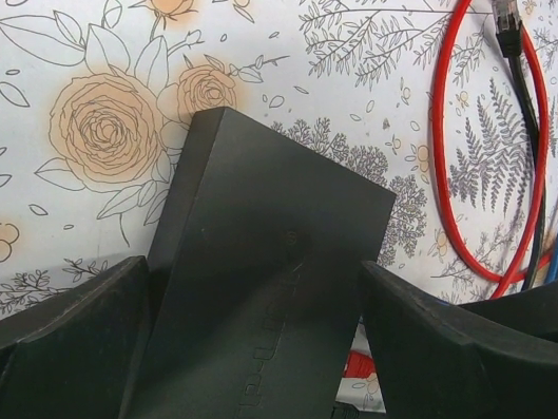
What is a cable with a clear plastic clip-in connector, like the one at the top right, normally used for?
Connecting devices to a network
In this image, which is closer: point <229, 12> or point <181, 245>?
point <181, 245>
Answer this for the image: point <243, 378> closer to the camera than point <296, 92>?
yes
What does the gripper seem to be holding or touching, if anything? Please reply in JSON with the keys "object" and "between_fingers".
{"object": "black rectangular box-like object", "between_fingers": true}
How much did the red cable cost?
The photo can't tell me what the red cable cost.
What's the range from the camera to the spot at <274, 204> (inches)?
approximately 6.0 inches
